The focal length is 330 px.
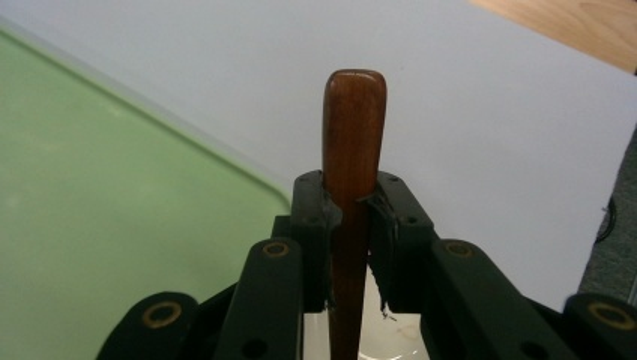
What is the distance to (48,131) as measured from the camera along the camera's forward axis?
0.840 feet

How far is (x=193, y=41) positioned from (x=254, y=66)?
58 millimetres

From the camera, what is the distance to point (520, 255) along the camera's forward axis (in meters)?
0.25

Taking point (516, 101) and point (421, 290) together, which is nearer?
point (421, 290)

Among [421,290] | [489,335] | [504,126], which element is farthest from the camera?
[504,126]

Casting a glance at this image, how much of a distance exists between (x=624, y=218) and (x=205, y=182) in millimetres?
1136

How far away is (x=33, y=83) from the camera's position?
26.3 centimetres

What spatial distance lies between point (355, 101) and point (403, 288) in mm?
47

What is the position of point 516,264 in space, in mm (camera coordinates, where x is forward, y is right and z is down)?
(252, 154, 66)

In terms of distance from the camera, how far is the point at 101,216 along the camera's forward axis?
0.805 ft

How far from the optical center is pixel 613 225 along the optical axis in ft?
2.92

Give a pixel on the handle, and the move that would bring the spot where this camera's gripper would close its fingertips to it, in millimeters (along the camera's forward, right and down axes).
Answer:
[353, 141], offset (-28, 0, -16)

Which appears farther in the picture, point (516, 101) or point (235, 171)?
point (516, 101)

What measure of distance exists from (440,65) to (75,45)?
1.019ft

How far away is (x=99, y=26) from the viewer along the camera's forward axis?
0.910 feet

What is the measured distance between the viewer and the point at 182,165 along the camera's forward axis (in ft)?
0.83

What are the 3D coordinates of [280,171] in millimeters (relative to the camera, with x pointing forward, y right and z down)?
(259, -30, -6)

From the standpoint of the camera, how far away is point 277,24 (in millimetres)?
283
